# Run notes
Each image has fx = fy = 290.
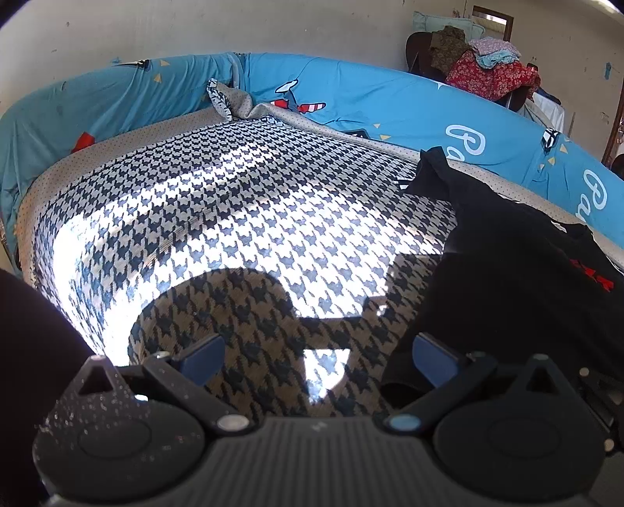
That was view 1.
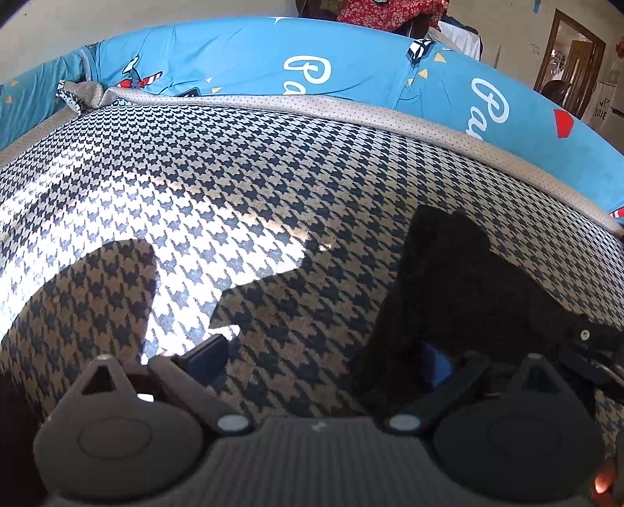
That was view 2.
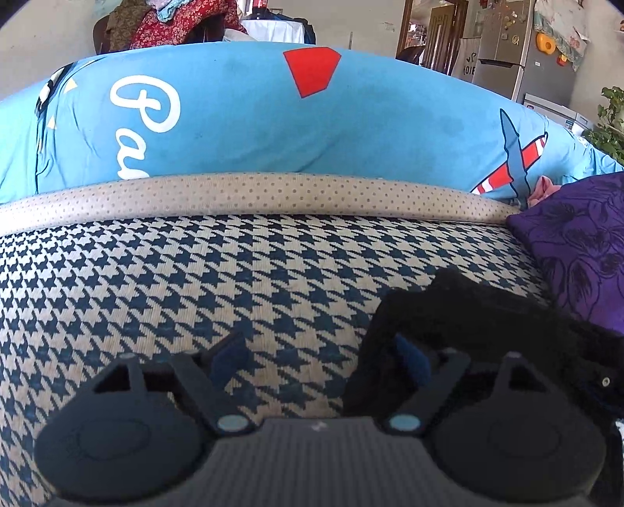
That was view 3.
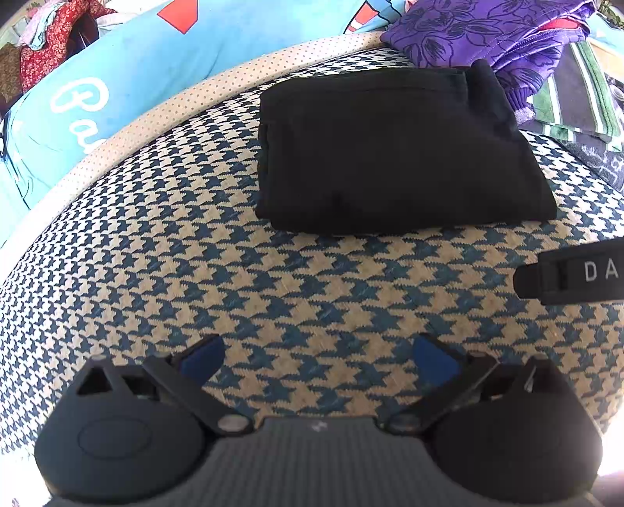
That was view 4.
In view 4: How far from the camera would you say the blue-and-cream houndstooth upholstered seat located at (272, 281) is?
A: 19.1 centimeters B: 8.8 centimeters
A

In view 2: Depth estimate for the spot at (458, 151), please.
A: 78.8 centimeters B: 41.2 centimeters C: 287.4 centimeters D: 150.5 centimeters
B

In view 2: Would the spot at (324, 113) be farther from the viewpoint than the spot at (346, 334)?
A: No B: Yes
B

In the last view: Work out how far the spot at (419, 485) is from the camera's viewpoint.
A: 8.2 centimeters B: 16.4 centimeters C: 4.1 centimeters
C

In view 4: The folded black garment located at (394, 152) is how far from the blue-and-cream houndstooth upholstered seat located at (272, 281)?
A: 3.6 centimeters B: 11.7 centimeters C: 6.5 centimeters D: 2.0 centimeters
B

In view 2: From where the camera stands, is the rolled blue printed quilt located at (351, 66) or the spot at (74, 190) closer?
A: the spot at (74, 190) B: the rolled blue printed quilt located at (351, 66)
A

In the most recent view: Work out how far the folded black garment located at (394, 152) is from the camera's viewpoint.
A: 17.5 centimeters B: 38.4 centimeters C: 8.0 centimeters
A

